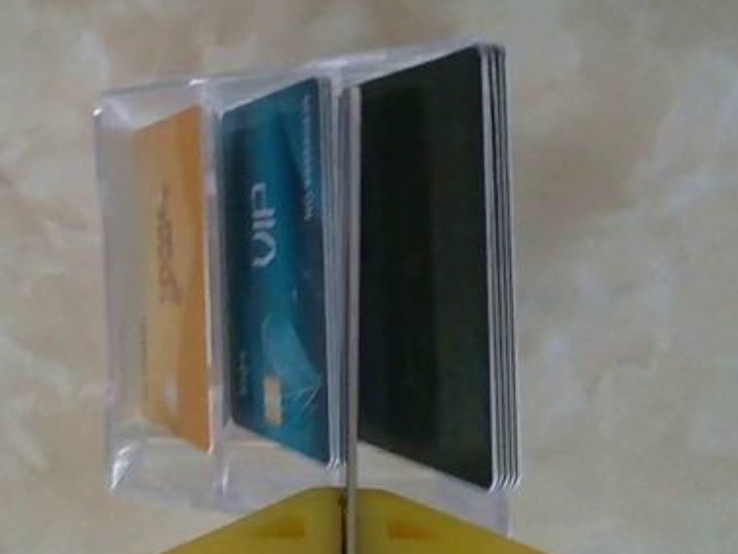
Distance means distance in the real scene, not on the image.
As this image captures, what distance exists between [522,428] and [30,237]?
0.165m

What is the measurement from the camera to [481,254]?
147mm

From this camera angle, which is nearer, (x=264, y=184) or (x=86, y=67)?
(x=264, y=184)

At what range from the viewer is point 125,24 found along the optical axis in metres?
0.235

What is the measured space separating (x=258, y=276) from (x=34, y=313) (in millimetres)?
100

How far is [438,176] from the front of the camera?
15.2 cm

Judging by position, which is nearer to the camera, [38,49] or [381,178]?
[381,178]

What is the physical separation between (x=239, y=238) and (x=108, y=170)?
66mm

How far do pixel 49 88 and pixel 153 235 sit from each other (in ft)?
0.233

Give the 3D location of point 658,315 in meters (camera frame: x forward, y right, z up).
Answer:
(0.209, 0.077, -0.010)

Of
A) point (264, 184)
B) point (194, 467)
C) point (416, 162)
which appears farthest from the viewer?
point (194, 467)

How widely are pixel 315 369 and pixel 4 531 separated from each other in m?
0.150

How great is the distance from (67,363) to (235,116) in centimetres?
11.0

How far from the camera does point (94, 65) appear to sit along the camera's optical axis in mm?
238

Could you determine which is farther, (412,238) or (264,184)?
(264,184)

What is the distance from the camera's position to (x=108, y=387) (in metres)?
0.242

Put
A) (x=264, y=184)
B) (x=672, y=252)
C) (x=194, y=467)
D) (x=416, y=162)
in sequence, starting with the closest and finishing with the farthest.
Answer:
(x=416, y=162) < (x=264, y=184) < (x=672, y=252) < (x=194, y=467)

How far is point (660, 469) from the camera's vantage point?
0.211 meters

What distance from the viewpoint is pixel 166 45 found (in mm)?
233

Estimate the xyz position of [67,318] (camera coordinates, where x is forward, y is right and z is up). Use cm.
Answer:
(24.4, -9.7, -1.3)

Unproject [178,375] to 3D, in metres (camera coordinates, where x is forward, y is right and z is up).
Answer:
(0.201, -0.050, -0.026)

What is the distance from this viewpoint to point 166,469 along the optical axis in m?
0.238

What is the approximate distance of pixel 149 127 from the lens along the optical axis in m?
0.209
